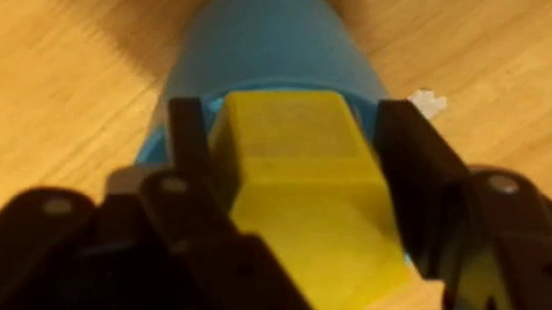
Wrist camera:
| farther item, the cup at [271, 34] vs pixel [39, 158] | Pixel [39, 158] |
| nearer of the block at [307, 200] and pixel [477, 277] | Pixel [477, 277] |
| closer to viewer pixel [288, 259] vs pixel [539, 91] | Pixel [288, 259] |
